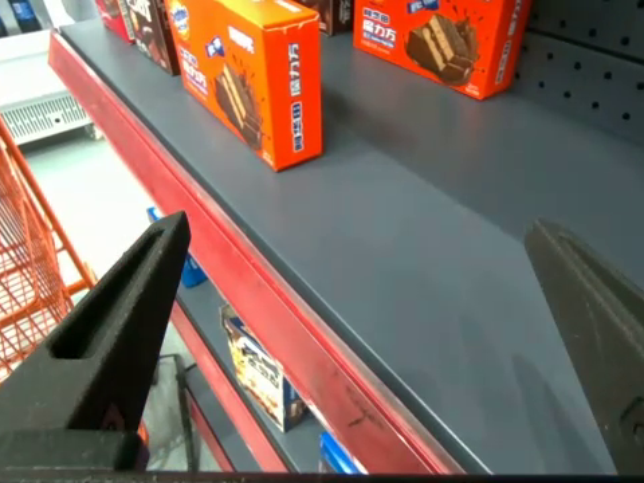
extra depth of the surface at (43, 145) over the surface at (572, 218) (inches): 60
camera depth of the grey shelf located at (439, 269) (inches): 10
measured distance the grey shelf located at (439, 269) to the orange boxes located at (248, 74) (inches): 7
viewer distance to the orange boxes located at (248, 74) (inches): 12
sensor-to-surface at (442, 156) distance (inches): 14
